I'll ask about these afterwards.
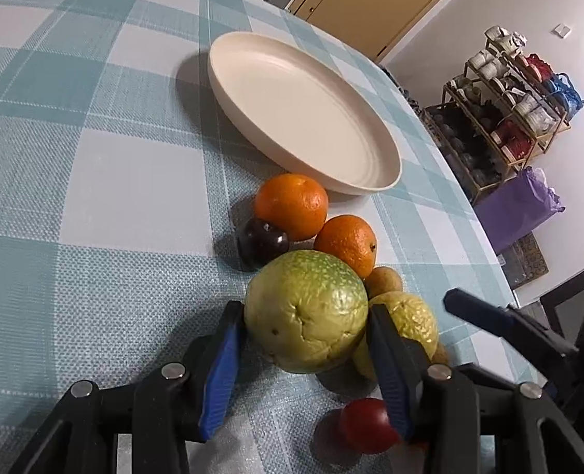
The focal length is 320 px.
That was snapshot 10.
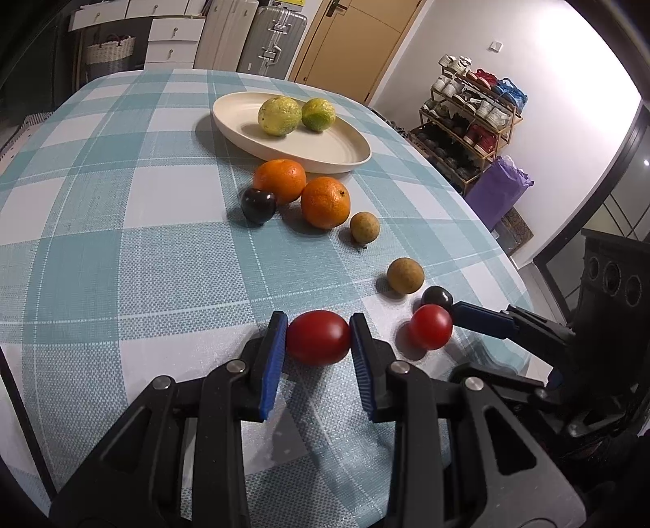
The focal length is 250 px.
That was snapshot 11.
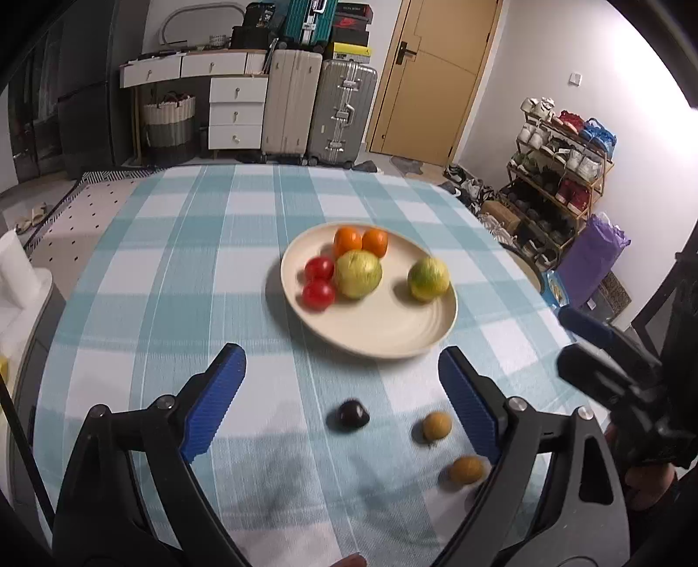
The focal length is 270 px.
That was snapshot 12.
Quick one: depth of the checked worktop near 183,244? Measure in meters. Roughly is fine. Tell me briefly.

Somewhere near 0.34 meters.

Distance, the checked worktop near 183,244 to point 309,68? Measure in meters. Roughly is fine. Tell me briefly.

I get 1.74 meters.

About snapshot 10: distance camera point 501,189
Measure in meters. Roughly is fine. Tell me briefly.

1.55 meters from the camera.

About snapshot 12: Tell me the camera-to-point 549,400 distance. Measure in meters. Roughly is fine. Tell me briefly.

0.26 meters or so.

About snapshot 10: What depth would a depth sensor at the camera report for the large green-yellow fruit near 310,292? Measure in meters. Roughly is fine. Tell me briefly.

Depth: 0.11 meters.

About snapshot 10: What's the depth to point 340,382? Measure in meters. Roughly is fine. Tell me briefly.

Around 0.18 meters.

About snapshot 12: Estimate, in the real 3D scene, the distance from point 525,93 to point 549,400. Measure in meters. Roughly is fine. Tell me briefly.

Approximately 2.76 meters.

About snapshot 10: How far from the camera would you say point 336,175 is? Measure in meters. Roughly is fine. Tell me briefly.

Approximately 0.28 meters.

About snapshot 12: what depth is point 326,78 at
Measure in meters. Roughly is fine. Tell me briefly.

Looks like 1.49 meters.

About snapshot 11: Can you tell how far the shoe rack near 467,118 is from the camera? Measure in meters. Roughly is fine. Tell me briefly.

Its depth is about 1.56 meters.

